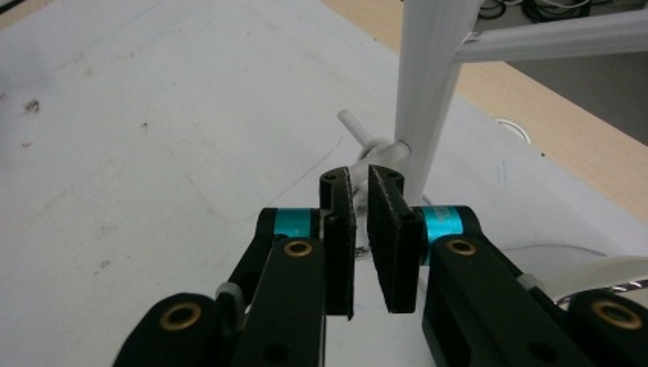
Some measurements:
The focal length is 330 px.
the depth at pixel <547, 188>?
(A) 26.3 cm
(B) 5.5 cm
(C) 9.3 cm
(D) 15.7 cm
A
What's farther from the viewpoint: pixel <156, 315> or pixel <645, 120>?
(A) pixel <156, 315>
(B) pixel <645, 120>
B
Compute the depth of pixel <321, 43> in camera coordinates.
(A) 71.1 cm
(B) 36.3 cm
B
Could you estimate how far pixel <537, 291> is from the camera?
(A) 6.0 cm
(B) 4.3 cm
A
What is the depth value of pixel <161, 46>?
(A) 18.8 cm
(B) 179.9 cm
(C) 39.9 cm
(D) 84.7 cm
C
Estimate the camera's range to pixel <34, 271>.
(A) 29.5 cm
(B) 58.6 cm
A
